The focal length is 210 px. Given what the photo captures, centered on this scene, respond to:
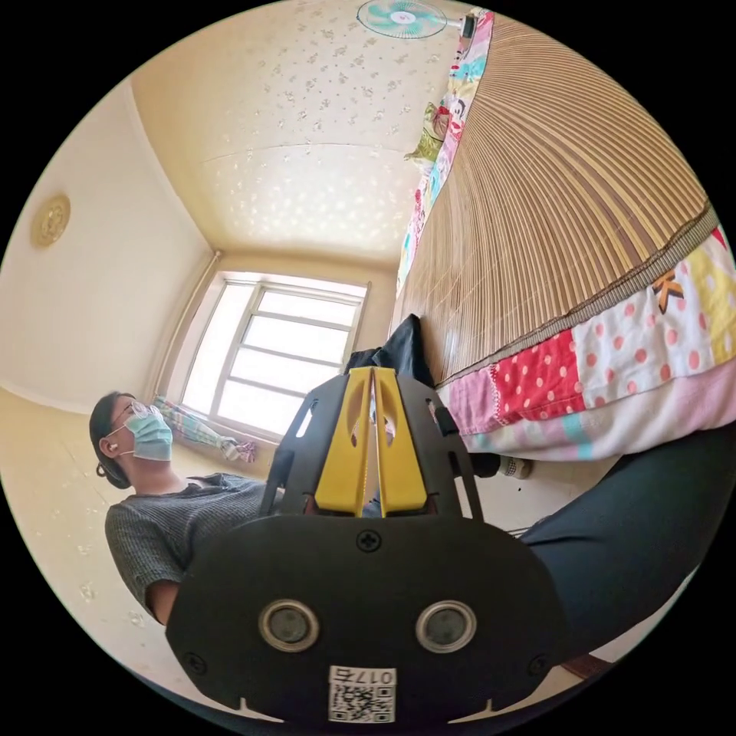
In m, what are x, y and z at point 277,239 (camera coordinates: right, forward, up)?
(-0.953, 1.903, 1.460)

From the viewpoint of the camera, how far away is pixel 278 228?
1759 mm

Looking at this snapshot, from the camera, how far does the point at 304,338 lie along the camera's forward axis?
2.159 metres

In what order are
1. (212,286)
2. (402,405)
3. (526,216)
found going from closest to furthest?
(402,405)
(526,216)
(212,286)

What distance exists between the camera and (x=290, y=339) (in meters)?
2.161

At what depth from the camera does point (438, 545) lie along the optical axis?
0.042m

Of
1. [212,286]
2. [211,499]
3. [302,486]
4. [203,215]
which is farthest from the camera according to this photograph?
[212,286]

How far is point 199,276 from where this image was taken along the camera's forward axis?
2073 mm

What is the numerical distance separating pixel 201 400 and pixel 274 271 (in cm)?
169.6

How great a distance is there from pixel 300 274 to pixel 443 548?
2470 millimetres

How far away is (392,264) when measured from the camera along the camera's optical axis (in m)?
2.010

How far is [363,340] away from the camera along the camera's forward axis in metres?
1.990

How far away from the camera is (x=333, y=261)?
2127 millimetres

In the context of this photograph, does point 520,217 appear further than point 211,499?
No

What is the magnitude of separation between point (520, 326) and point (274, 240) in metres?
2.528

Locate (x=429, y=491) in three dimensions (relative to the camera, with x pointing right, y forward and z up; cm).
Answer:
(2.0, 6.1, -3.6)

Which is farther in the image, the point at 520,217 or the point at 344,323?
the point at 344,323

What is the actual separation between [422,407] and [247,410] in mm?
2290

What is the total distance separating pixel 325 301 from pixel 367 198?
3.838 ft

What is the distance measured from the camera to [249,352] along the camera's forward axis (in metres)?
2.132

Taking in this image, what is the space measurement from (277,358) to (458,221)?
6.748 ft

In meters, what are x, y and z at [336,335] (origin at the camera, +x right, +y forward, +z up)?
(-0.311, 2.159, 0.424)

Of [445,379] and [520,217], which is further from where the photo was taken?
[445,379]
